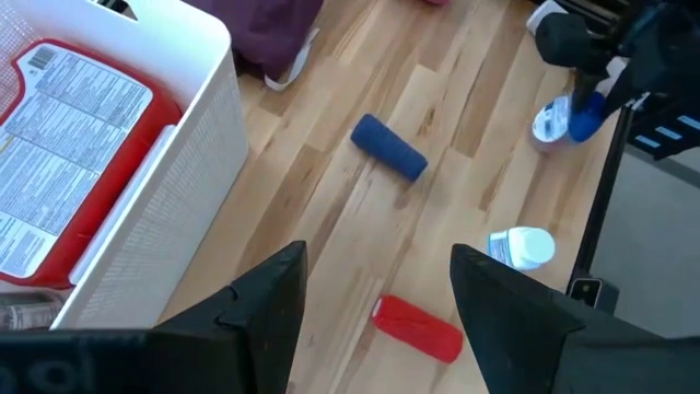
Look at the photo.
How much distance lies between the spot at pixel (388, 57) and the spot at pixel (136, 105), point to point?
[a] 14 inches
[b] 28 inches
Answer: [a] 14 inches
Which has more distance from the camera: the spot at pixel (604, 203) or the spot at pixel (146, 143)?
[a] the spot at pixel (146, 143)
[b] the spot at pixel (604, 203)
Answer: [b] the spot at pixel (604, 203)
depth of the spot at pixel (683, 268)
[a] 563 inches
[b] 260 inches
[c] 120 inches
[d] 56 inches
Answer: [d] 56 inches
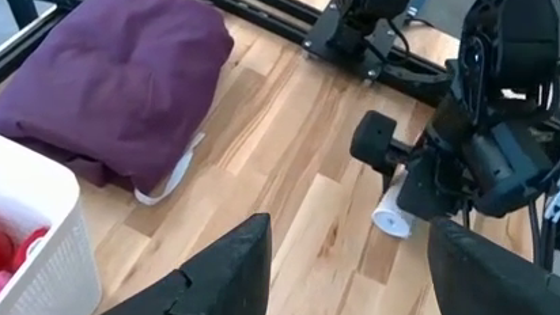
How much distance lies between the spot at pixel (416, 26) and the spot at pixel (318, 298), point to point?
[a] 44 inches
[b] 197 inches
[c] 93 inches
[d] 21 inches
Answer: [d] 21 inches
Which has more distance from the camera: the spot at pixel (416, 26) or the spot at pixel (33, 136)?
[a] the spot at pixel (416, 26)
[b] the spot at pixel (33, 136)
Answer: [a] the spot at pixel (416, 26)
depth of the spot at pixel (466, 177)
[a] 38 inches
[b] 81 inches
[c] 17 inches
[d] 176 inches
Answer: [c] 17 inches
